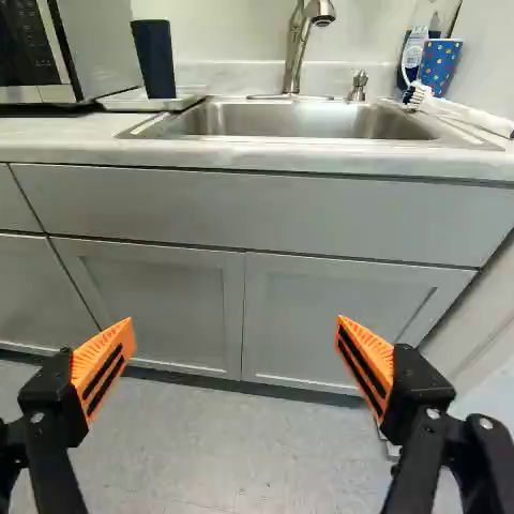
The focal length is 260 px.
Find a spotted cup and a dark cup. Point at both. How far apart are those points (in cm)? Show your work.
Spotted cup: at (440, 66), depth ≈ 62.6 cm
Dark cup: at (155, 59), depth ≈ 58.5 cm
Offset in the image plane ≈ 70.5 cm
Depth offset = 62.6 - 58.5 = 4.1 cm
Straight-line distance = √(offset in the image plane² + depth offset²) = √(70.5² + 4.1²) = 70.6 cm
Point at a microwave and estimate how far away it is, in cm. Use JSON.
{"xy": [42, 48], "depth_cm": 50.8}
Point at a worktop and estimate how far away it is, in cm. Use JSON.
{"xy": [61, 138], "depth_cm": 45.7}
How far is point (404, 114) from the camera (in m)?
0.600
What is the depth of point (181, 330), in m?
0.764
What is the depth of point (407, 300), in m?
0.559
